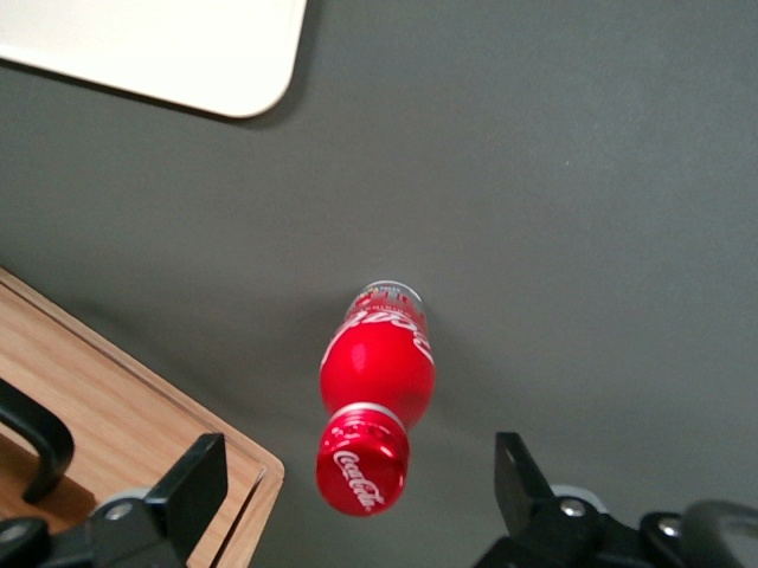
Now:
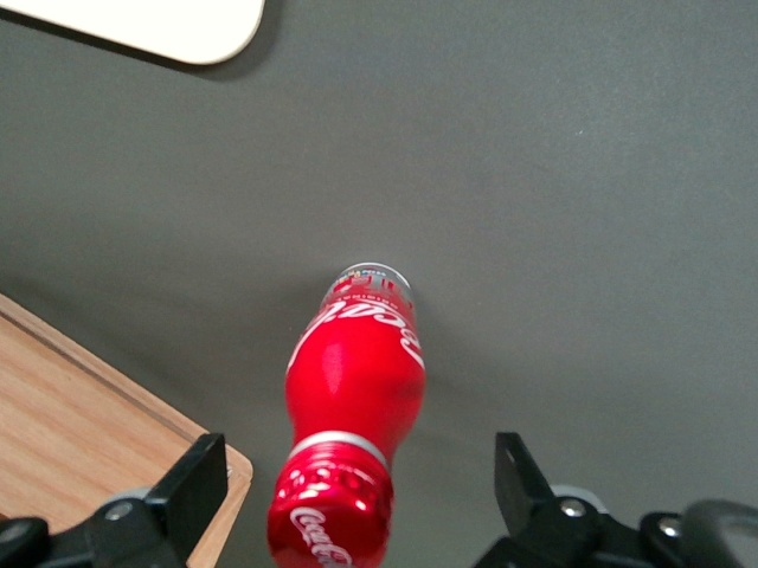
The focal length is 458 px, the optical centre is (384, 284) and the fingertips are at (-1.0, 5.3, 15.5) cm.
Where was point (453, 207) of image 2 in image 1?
[457, 231]
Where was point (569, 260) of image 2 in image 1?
[562, 275]
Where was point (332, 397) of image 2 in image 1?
[359, 382]
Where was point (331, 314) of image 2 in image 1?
[355, 321]
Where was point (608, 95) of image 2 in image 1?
[589, 130]
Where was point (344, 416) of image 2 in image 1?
[370, 394]
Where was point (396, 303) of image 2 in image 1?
[409, 312]
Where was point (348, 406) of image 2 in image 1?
[372, 388]
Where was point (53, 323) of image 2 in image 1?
[113, 340]
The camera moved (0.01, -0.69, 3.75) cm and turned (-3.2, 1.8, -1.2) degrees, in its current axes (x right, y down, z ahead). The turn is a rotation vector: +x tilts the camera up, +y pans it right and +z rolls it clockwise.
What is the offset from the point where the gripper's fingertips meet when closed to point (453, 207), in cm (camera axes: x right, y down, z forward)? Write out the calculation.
Same point in image 1: (457, 231)
Lens distortion: small
With the camera's turn undone = (457, 231) rotated by (3.2, -1.8, 1.2) degrees = (444, 207)
Disparity in x = 444 - 453 = -9 px, too small to triangulate
Depth ≈ 26.5 cm
Right of the camera = (x - centre x) * depth / focal length = (453 - 384) * 26.5 / 458 = 4.0 cm
Down from the camera = (y - centre y) * depth / focal length = (207 - 284) * 26.5 / 458 = -4.5 cm
Offset = (right, down, depth) - fingertips = (4.0, -4.5, 26.5) - (-1.0, 5.3, 15.5) = (5.0, -9.8, 11.0) cm
If I closed now, would that point be between the fingertips? no
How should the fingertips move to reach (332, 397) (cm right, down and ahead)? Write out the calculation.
Same point in image 1: (359, 382)
Lens distortion: small
With the camera's turn undone = (359, 382) rotated by (3.2, -1.8, 1.2) degrees = (343, 355)
Disparity in y = 355 - 397 = -42 px
Pixels from centre = 355 - 284 = 71 px
Depth = (focal length * move down - pixels from centre * move ahead) / disparity = (458 * (-0.69) - 71 * 3.75) / (-42) = (-316.02 - 266.25) / (-42) = -582.27 / (-42) = 13.9 cm
Right of the camera = (x - centre x) * depth / focal length = (332 - 384) * 13.9 / 458 = -1.6 cm
Down from the camera = (y - centre y) * depth / focal length = (397 - 284) * 13.9 / 458 = 3.4 cm
Offset = (right, down, depth) - fingertips = (-1.6, 3.4, 13.9) - (-1.0, 5.3, 15.5) = (-0.6, -1.9, -1.6) cm
If I closed now, would that point be between the fingertips? no
